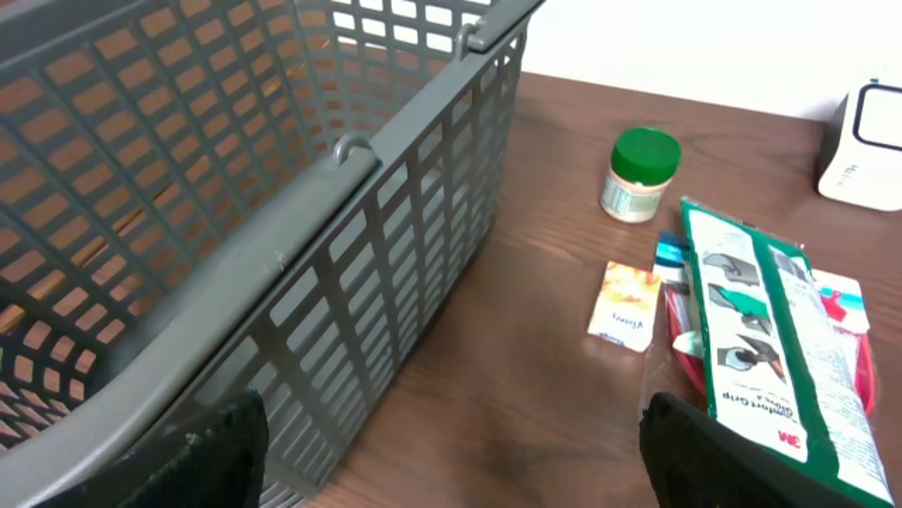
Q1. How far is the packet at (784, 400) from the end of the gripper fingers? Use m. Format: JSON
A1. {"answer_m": 0.282}

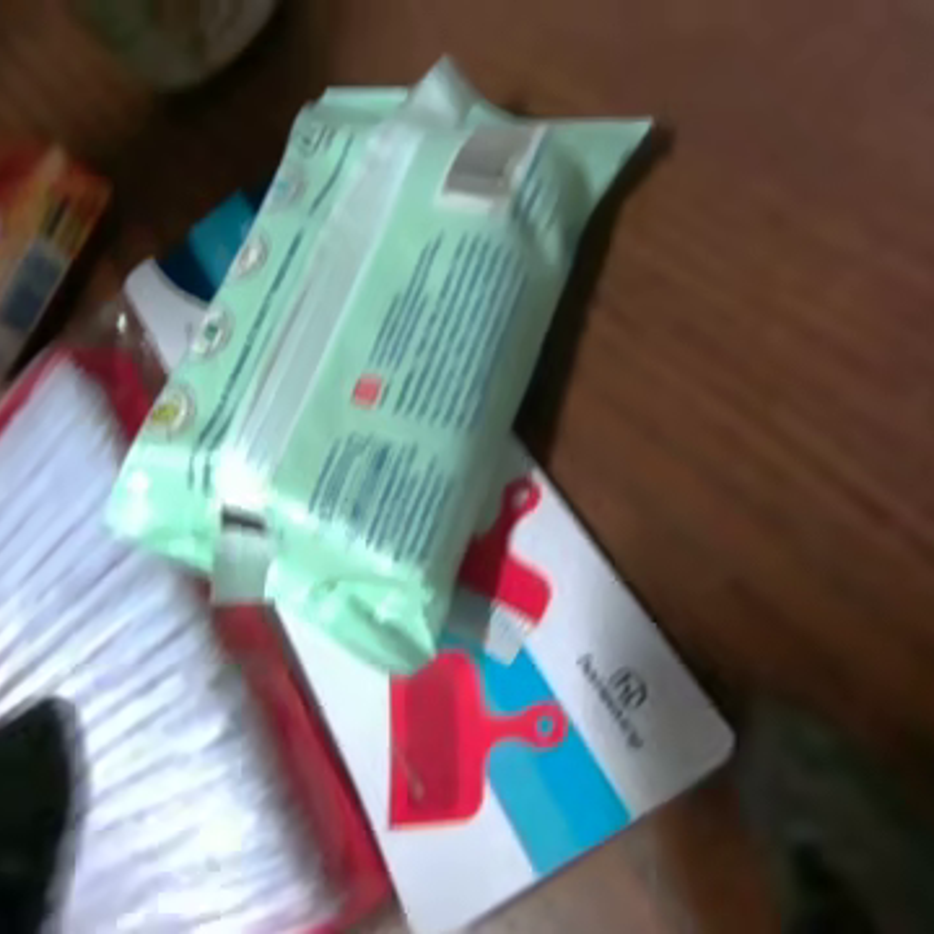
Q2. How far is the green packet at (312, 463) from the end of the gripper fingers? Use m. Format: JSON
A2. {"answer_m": 0.079}

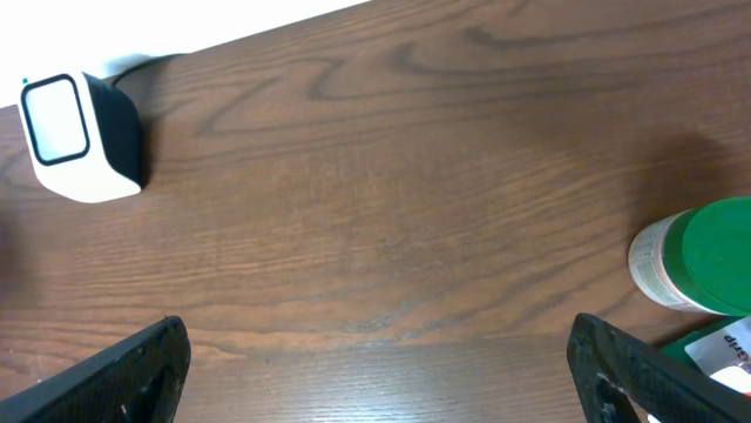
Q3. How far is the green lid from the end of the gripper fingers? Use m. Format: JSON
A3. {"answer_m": 0.229}

